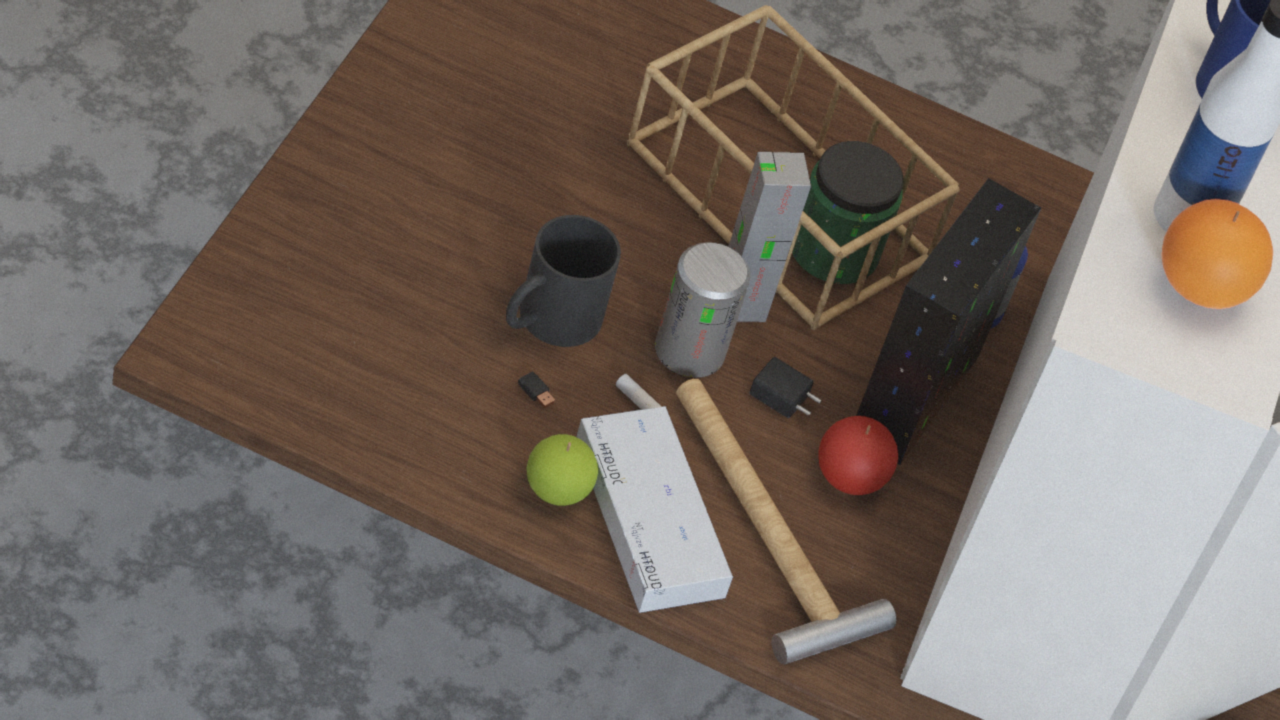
Query: distance camera the box seen at [654, 510]
[m] Round it.
Result: 2.8
Query: distance camera the charger seen at [783, 388]
[m] Round it.
Result: 2.9
Query: distance camera the jar seen at [849, 207]
[m] Round it.
Result: 2.9
